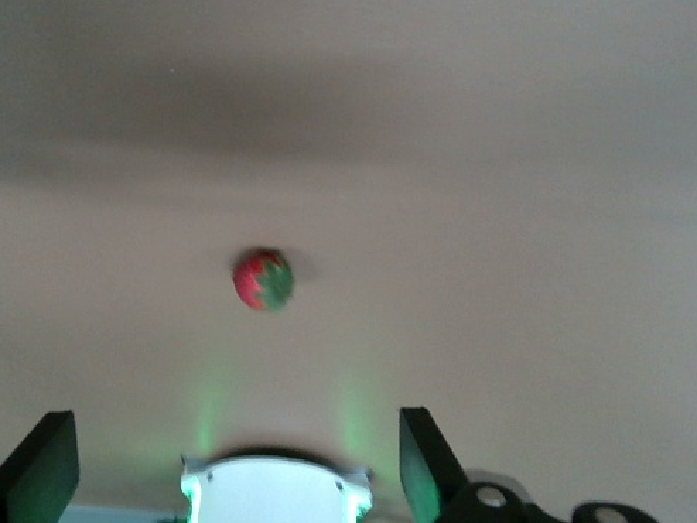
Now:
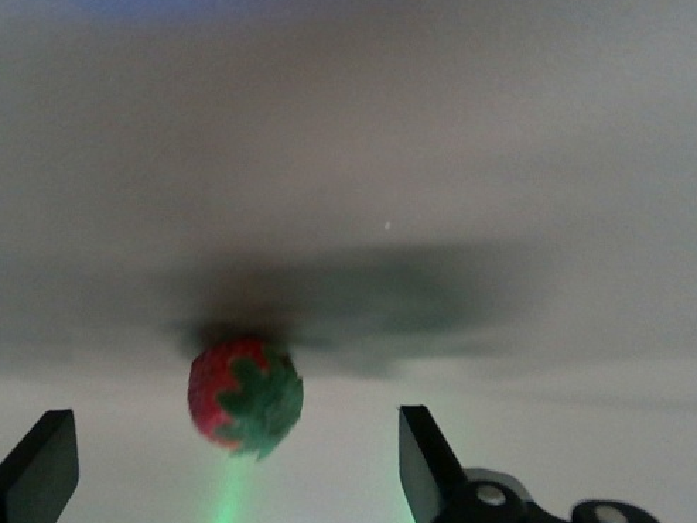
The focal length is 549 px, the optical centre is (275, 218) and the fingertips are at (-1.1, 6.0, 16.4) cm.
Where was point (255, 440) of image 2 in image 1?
[269, 300]
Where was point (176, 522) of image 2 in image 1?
[178, 408]
